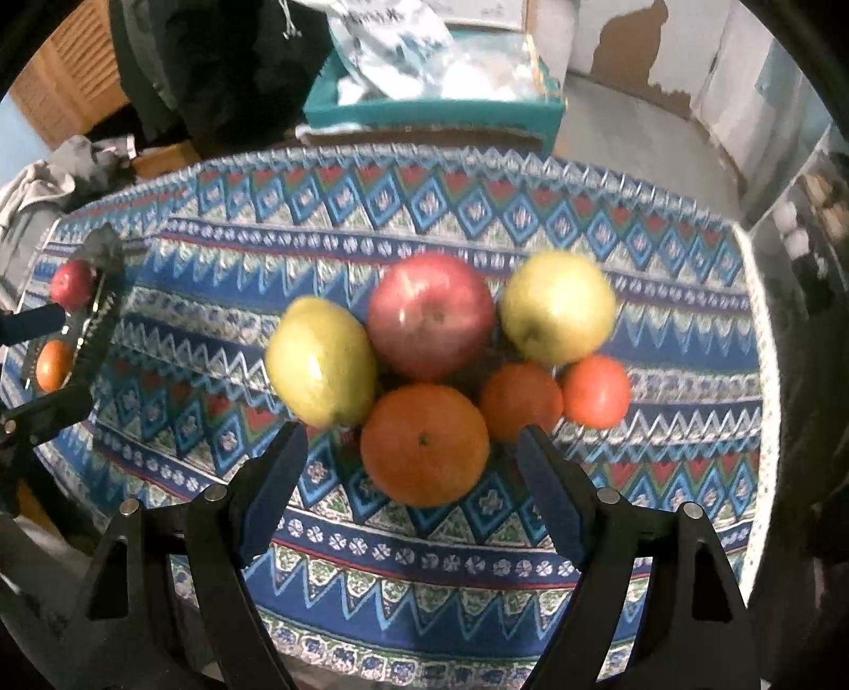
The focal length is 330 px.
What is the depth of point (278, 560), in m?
0.160
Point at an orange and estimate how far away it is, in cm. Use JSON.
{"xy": [423, 441], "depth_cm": 14.3}
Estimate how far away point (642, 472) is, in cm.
16.7
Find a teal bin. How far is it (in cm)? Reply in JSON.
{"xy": [540, 115], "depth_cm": 32.0}
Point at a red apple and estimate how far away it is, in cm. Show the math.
Pixel: (431, 310)
Endpoints: (387, 361), (474, 270)
Apparent span = √((474 - 387)² + (361 - 270)²) = 126 px
Real span ≈ 6.6 cm
Depth = focal length · real span / apparent span = 330 · 6.6 / 126 = 17.3 cm
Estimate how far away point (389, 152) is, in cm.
23.7
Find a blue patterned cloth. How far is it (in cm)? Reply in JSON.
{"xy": [455, 595], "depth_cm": 14.7}
